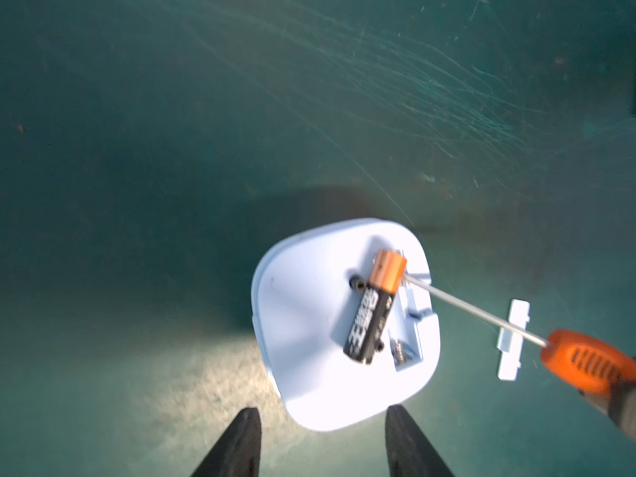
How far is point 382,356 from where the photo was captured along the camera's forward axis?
12.6 cm

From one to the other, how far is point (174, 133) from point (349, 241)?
0.104m

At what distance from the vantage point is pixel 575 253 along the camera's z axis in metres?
0.208

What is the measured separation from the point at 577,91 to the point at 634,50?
0.068m

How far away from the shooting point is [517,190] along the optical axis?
194 mm

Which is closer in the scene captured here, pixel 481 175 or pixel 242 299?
pixel 242 299

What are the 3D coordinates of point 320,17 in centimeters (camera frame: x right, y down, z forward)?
(0.2, -11.7, 16.0)

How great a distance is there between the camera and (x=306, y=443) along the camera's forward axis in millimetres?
159

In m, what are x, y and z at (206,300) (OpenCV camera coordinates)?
(-0.060, 0.032, 0.146)

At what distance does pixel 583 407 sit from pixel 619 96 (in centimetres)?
24.3

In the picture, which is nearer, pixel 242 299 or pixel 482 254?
pixel 242 299

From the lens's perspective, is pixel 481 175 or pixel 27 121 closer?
pixel 27 121

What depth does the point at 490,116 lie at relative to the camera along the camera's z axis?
187 millimetres

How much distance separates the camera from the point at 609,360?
9.1 cm

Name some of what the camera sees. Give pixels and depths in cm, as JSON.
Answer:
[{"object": "alarm", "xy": [303, 314], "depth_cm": 12.0}, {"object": "screwdriver", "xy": [584, 363], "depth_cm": 9.2}, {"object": "pale flat cover", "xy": [512, 343], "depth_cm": 19.4}, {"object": "battery", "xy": [374, 309], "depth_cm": 11.6}]

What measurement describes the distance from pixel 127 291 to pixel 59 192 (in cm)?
5.3

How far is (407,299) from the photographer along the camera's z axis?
13.6 centimetres

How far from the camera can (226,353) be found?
148 mm
